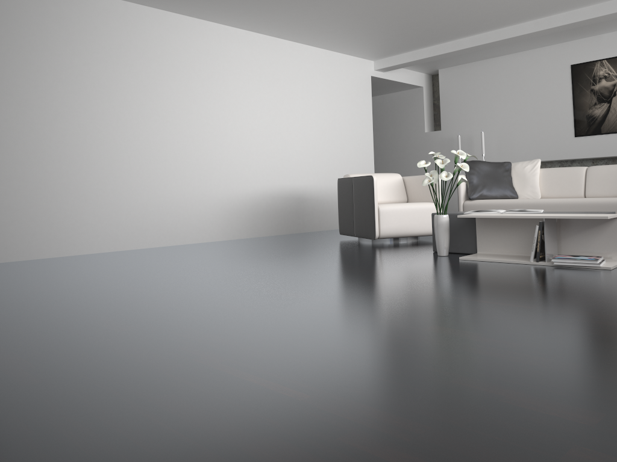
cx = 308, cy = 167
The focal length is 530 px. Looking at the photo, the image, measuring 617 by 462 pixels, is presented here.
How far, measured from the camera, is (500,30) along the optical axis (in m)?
6.66

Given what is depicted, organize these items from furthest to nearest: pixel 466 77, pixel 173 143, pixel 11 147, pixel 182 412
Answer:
pixel 466 77
pixel 173 143
pixel 11 147
pixel 182 412

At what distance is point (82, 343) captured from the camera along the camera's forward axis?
6.10 ft

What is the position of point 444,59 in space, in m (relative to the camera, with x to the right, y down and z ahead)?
(2.08, -1.66, 8.12)

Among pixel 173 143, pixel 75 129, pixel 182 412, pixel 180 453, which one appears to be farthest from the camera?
pixel 173 143

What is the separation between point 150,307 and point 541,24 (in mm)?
5708

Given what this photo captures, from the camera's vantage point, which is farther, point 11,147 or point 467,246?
point 11,147

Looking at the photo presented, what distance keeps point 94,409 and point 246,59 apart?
5463 mm

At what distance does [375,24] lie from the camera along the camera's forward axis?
6354 mm

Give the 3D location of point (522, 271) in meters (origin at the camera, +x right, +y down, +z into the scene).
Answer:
(1.27, 0.62, 3.16)

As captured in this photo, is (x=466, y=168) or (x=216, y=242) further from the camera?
(x=216, y=242)

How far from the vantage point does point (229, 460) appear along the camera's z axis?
1003 mm

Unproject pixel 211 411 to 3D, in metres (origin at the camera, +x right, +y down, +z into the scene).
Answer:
(-0.22, 0.57, 1.23)

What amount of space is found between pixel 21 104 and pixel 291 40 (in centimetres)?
340

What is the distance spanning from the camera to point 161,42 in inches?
221

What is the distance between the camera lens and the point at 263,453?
1.03 meters

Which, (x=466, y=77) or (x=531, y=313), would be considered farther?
(x=466, y=77)

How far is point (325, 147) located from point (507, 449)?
6.29 meters

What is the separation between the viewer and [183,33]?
5.80m

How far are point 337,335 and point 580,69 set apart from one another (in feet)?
22.1

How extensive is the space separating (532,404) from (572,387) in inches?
6.7

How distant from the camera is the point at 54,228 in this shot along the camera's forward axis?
187 inches

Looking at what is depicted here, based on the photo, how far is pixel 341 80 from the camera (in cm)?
757
